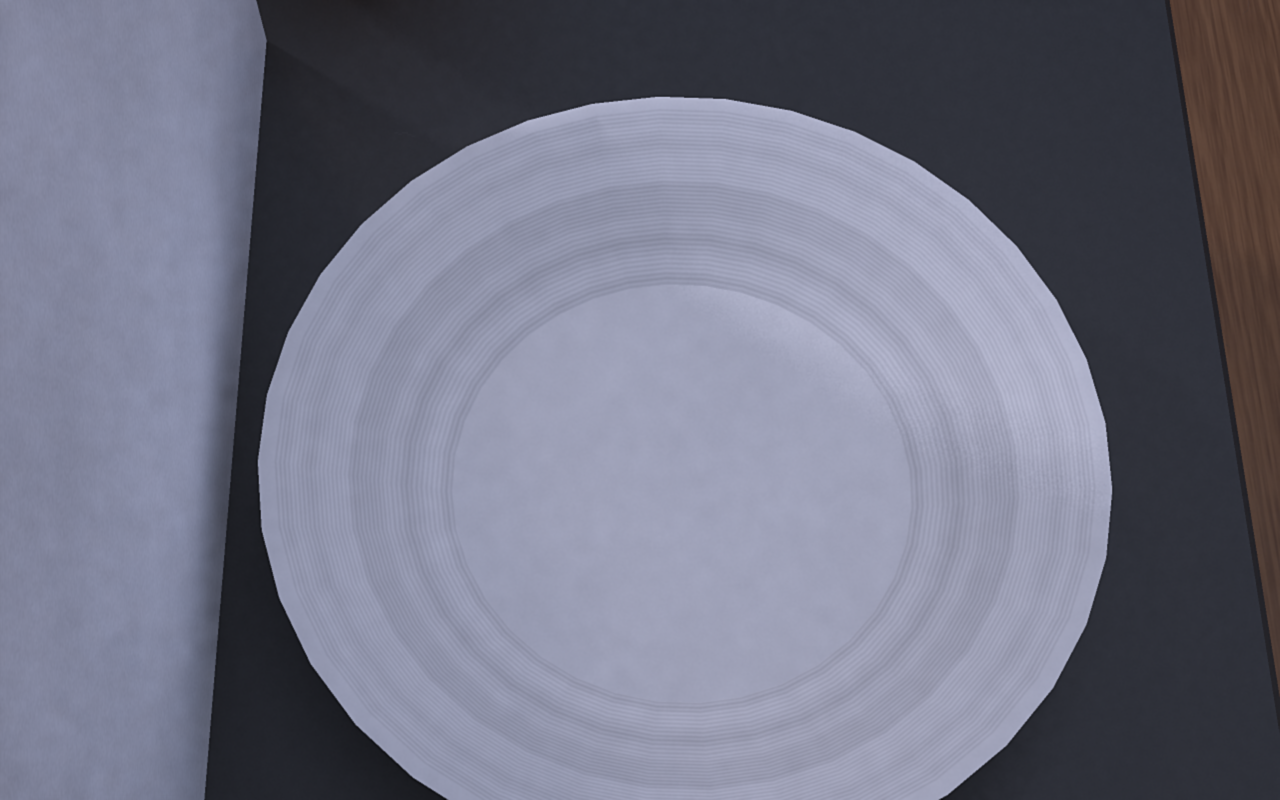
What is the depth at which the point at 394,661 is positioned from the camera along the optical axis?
0.33 m

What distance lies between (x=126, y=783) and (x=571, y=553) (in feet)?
0.35

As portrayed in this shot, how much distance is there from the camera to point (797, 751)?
33.0cm

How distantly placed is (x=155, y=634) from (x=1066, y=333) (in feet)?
0.61

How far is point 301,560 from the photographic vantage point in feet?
1.10

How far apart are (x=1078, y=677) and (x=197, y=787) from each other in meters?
0.17

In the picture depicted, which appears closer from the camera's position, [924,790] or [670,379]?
[924,790]

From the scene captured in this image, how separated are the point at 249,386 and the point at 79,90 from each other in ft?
0.41

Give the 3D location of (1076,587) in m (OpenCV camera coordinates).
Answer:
(0.082, 0.035, 0.335)

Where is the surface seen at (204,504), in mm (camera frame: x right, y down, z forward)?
(-83, 20, 340)

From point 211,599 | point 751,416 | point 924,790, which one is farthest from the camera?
point 751,416

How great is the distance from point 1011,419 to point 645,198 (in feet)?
0.30

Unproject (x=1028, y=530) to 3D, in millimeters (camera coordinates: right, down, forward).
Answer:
(75, 25, 347)

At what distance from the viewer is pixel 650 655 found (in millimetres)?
346

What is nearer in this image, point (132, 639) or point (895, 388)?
point (132, 639)

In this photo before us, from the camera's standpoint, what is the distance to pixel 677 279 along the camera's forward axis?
384 mm

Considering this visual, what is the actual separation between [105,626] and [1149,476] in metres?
0.21

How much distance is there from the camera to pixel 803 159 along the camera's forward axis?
1.251 ft

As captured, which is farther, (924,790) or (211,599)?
(211,599)

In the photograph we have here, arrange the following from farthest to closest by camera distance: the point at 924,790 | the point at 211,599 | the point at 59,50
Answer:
the point at 211,599 → the point at 924,790 → the point at 59,50

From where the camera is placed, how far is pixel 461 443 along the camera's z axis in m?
0.37

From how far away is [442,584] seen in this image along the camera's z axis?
348 mm

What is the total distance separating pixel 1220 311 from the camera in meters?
1.10
